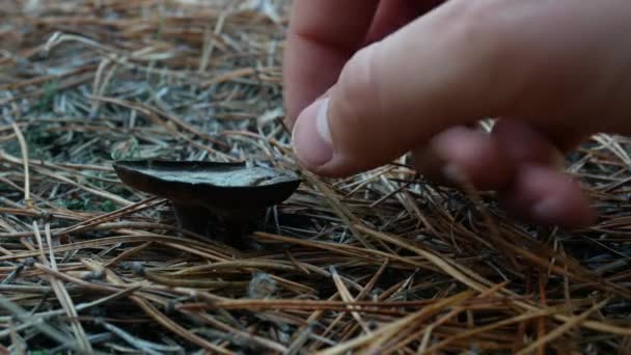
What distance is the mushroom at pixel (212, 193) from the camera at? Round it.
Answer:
From where the picture was taken, the mushroom at pixel (212, 193) is about 21 centimetres away.
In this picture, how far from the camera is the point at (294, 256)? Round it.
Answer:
From the look of it, the point at (294, 256) is 22 centimetres from the camera.
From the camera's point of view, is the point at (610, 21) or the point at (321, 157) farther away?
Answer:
Ranking the point at (321, 157) and the point at (610, 21) by depth, the farther comes out as the point at (321, 157).
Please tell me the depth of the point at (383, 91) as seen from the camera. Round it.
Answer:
The point at (383, 91) lies at roughly 19 centimetres from the camera.
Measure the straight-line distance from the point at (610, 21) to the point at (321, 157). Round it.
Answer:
distance from the point at (610, 21) to the point at (321, 157) is roughly 7 centimetres
